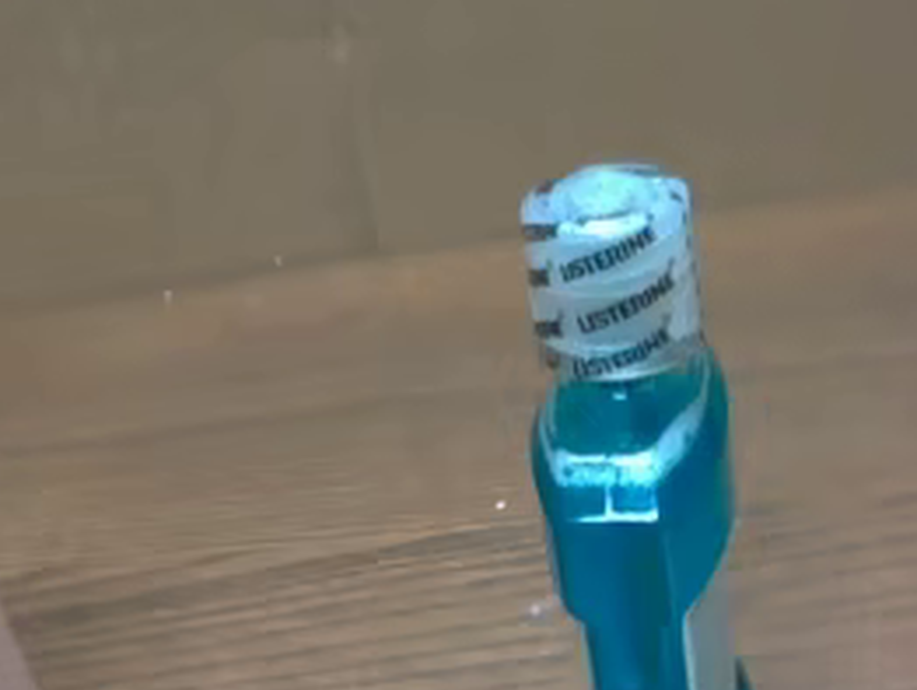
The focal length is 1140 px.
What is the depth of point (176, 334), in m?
0.603
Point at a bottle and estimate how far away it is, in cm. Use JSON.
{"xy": [631, 425], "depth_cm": 20.8}
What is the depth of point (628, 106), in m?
0.583
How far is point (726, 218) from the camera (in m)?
0.590
